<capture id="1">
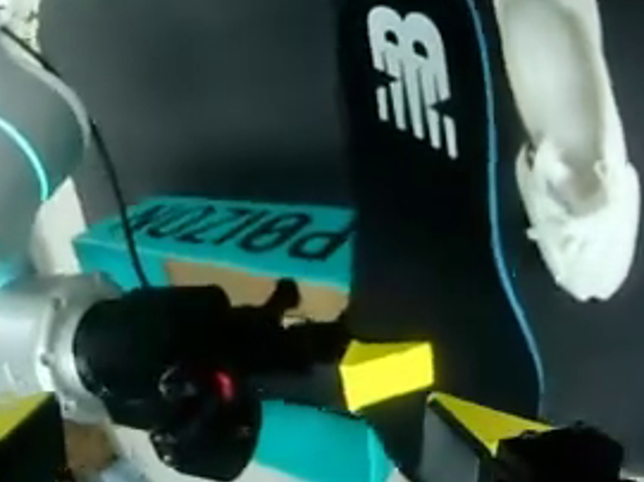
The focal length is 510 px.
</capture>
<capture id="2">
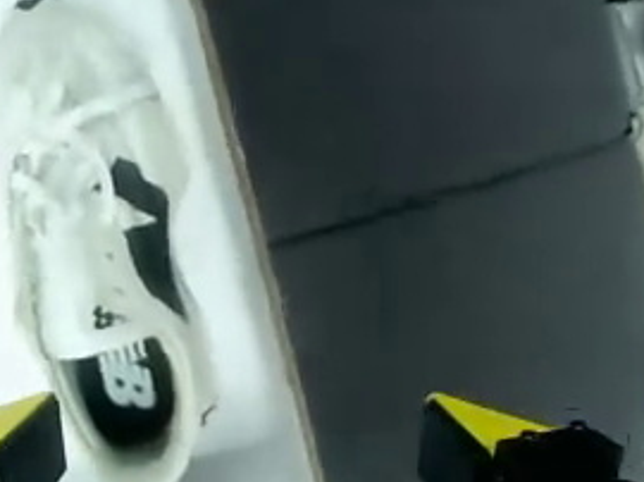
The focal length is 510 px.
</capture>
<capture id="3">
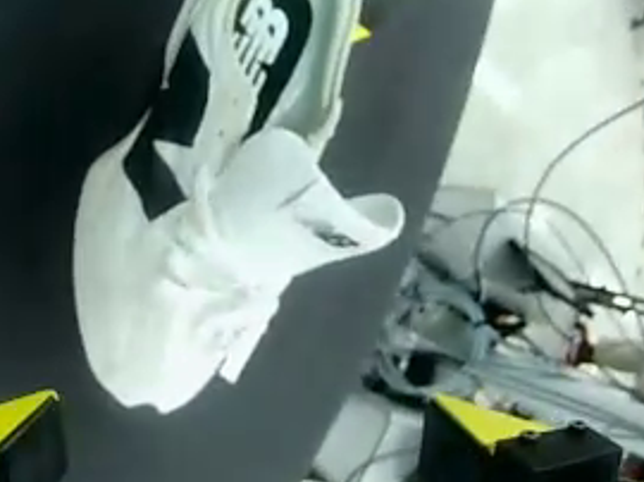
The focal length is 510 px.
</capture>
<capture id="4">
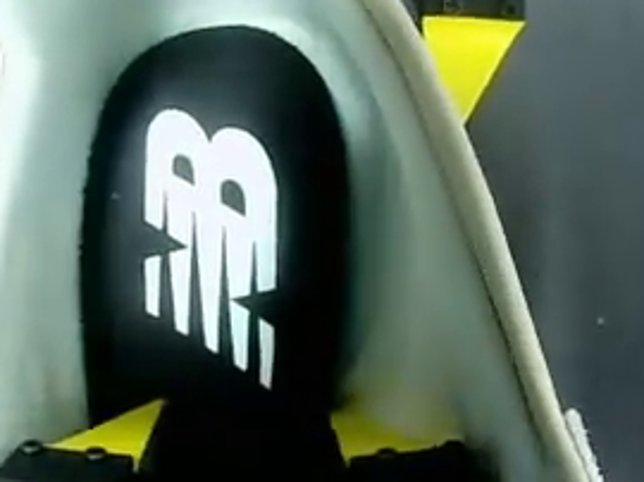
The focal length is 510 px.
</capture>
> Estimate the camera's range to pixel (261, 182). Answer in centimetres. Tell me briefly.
About 10.2 cm from the camera.
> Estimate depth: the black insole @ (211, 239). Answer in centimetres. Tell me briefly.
Depth: 10.3 cm.
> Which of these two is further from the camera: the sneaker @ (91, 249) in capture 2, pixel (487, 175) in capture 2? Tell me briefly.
Pixel (487, 175) in capture 2 is farther.
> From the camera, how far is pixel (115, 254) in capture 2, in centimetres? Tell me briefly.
Maybe 22.0 cm.
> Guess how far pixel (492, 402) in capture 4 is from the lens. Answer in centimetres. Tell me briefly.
7.7 cm or so.
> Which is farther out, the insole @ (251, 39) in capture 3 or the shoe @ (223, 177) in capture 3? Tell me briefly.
The insole, by depth.
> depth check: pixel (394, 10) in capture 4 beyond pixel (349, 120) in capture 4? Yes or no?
No
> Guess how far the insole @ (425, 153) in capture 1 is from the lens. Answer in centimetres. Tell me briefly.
I'd estimate 18.3 cm.
